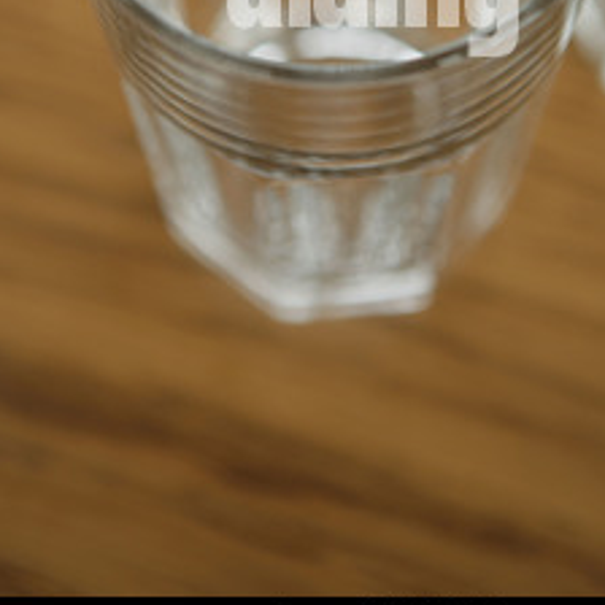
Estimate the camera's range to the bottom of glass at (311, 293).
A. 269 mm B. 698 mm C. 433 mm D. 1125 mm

C

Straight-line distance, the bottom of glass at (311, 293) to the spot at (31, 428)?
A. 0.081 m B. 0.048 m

B

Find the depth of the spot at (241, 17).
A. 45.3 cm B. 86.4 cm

A

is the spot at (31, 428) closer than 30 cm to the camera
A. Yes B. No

B

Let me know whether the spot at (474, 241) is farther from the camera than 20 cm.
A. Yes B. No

A

